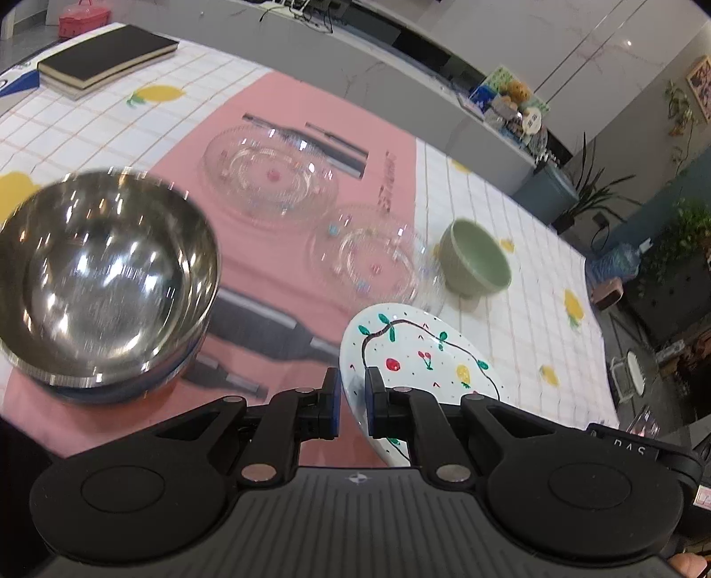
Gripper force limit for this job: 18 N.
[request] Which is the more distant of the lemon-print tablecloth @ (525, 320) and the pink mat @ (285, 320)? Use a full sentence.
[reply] Of the lemon-print tablecloth @ (525, 320) and the pink mat @ (285, 320), the more remote from the camera is the lemon-print tablecloth.
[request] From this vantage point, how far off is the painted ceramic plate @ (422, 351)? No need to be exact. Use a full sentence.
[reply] The painted ceramic plate @ (422, 351) has a depth from the camera of 8 inches.
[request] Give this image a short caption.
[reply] Gripper at a painted plate
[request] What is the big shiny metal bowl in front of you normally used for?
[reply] It is normally used for holding or mixing food.
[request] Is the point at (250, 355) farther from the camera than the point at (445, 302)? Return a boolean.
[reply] False
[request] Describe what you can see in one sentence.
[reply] My black gripper is at a painted white plate on a table with a pink mat, a shiny metal bowl, two clear plates, a pale green cup and a dark notebook.
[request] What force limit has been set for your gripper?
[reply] My gripper force limit is 18 N.
